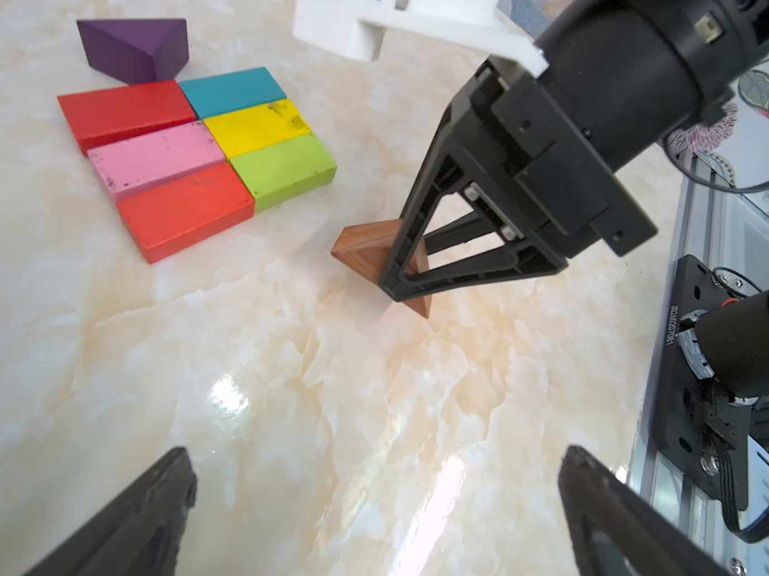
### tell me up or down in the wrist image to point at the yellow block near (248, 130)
Up

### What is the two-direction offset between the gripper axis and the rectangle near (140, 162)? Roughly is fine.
Left: 12 cm; up: 4 cm

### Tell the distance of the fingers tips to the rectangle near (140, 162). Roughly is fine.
Approx. 19 cm

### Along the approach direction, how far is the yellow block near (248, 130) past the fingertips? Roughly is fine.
Approx. 18 cm

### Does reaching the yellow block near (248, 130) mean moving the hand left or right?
Left

